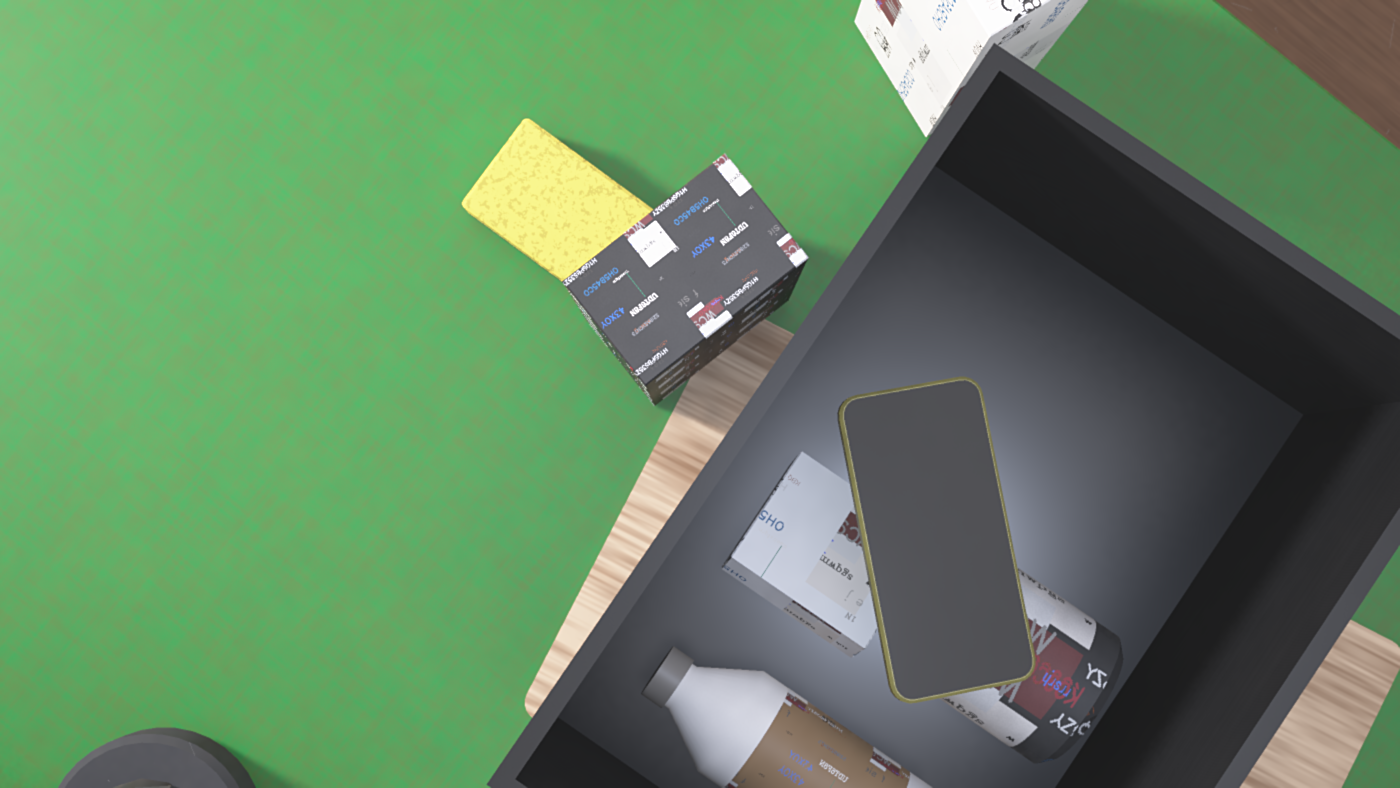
**Depth to the bottle at column 764, row 732, please.**
90.2cm

**camera to the box at column 688, row 279 distance pls**
80.3cm

**What is the true 3D distance from the box at column 688, row 279 to the phone at column 936, row 539?**
18.9cm

**Would you say point column 1092, row 731 lies more than 240cm from where the camera is? Reply YES or NO.**
NO

**The bottle at column 764, row 732 from point column 179, row 91, distance?**
47.2cm

**Can you tell how far the phone at column 936, row 539 is from the camera?**
87.9cm

**How far is point column 1147, row 269 from me, looking through this camera?**
90.3cm

**Point column 179, row 91 is how far from the camera?**
98.5cm

